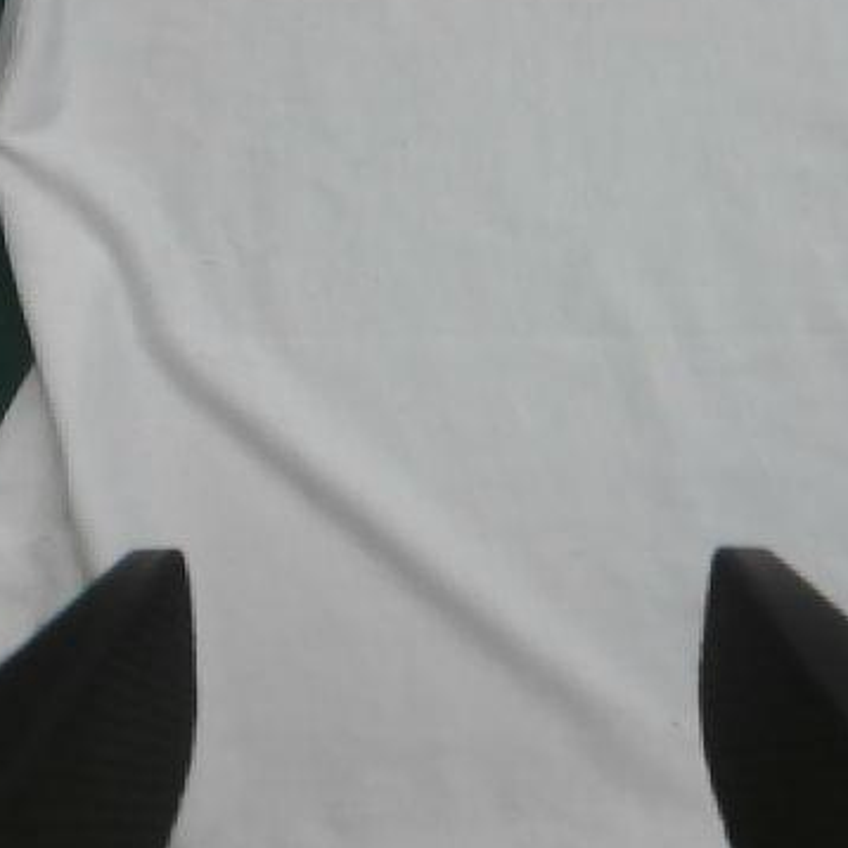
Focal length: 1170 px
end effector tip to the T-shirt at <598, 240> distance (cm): 27.0
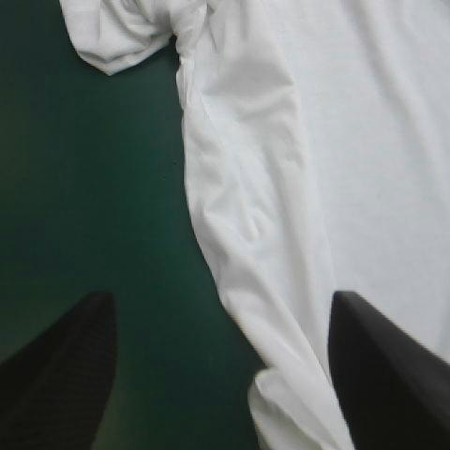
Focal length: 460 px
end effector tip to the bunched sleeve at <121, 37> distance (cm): 32.9
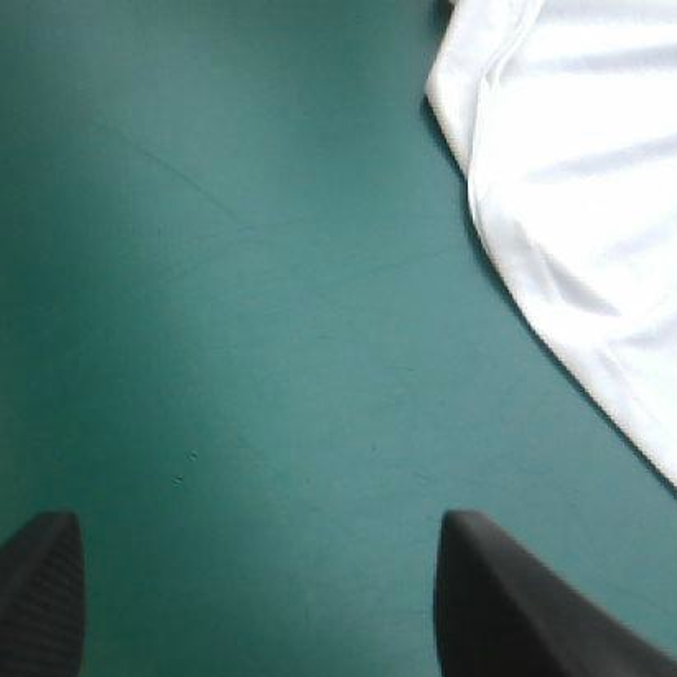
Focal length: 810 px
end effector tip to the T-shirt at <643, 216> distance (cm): 37.5
